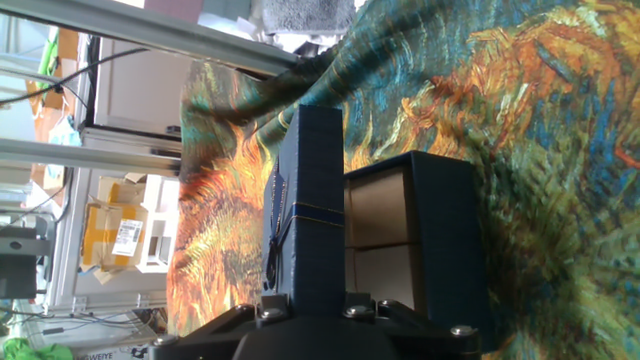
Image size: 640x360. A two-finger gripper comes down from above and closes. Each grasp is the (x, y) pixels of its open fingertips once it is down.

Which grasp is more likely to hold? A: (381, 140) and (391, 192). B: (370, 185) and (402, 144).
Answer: A

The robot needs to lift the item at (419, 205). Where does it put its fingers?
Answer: [[410, 220], [441, 190]]

